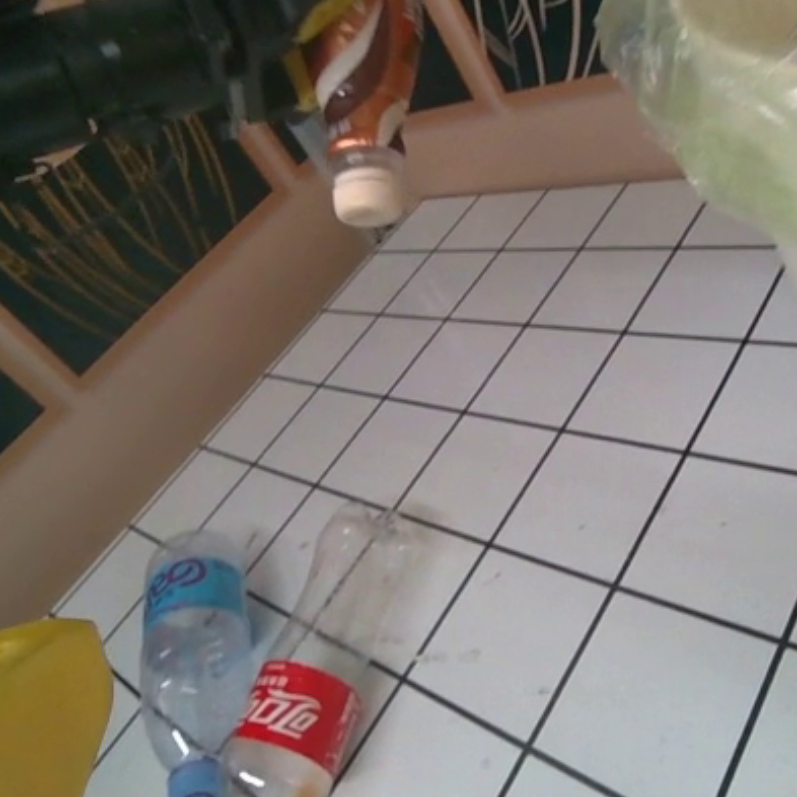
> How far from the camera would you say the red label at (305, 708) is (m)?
Depth: 0.435 metres.
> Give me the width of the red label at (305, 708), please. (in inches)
I'd put it at 2.3 inches.
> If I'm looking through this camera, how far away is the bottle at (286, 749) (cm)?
About 42.2 centimetres.
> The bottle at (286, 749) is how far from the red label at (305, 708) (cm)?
Roughly 2.2 centimetres in a straight line.
